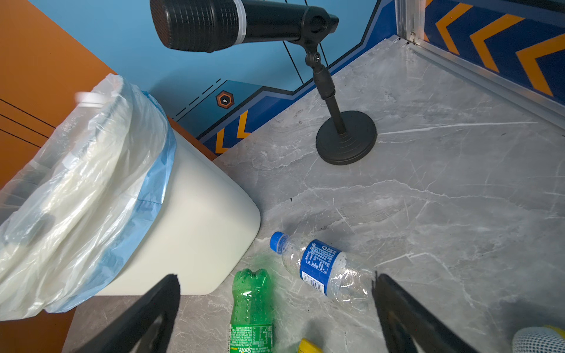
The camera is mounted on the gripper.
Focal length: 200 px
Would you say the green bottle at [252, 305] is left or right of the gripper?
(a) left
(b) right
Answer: (a) left
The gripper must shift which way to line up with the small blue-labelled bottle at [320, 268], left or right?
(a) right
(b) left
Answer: (a) right
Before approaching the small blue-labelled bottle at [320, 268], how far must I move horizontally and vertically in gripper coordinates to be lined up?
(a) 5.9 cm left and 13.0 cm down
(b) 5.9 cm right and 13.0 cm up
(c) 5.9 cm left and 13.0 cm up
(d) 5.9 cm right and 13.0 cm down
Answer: (d) 5.9 cm right and 13.0 cm down
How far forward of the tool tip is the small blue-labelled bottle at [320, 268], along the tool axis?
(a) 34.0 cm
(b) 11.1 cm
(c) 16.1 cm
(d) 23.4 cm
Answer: (b) 11.1 cm
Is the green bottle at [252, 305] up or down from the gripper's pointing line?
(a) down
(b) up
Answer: (a) down
